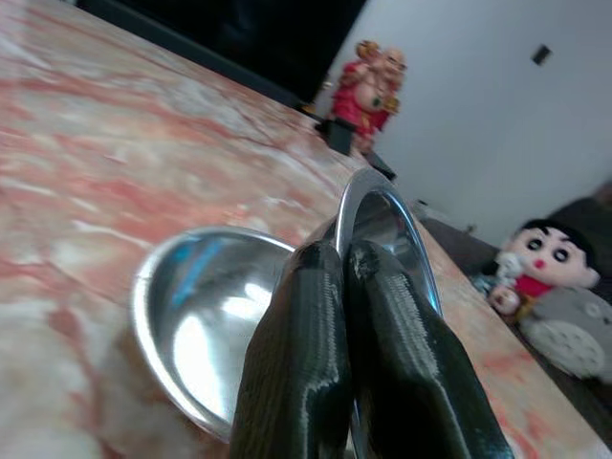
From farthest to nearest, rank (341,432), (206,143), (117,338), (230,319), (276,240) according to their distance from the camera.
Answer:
(206,143), (276,240), (230,319), (117,338), (341,432)

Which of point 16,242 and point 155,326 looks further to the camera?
point 16,242

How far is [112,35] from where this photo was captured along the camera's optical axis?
2.263 feet

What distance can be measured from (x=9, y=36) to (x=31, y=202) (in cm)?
33.9

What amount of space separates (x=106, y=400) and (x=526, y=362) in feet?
1.635

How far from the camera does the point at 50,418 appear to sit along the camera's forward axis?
0.177 meters

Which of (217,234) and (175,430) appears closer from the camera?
(175,430)

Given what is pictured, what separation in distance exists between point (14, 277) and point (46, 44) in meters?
0.437

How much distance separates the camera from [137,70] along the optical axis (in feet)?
1.983

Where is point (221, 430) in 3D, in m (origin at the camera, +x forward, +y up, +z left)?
(0.180, -0.094, 0.042)

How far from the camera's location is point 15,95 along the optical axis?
0.375m

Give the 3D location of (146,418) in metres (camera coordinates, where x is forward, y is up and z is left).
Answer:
(0.197, -0.097, 0.084)

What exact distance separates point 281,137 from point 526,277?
43.97 inches

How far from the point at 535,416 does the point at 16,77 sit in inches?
25.52

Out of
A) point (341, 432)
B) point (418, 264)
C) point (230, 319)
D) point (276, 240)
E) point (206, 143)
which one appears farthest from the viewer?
point (206, 143)

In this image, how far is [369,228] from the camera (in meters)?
0.169

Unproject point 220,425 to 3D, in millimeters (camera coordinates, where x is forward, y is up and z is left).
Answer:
(181, -92, 42)

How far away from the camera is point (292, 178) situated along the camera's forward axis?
57.3 centimetres

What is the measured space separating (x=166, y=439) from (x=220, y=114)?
538 mm

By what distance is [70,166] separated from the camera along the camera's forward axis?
0.330 m

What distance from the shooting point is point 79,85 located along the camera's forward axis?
46.0 centimetres

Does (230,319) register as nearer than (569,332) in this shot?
Yes

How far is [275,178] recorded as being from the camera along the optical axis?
1.772ft
